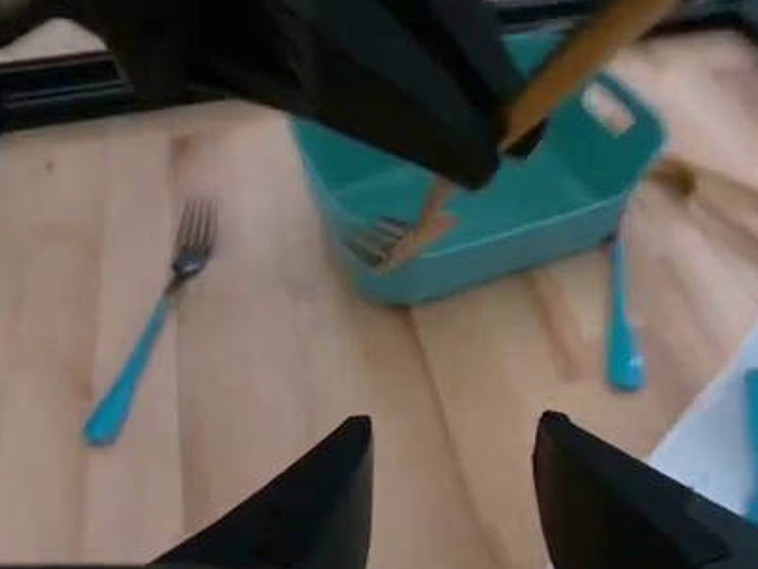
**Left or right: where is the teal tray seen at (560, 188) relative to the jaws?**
right

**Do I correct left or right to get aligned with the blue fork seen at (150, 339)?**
left

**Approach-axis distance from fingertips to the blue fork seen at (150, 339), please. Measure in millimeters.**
235 millimeters

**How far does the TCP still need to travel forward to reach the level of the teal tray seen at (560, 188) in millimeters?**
347 millimeters

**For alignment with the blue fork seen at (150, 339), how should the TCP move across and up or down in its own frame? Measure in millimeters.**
left: 159 millimeters, down: 73 millimeters

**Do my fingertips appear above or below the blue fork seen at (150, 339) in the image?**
below

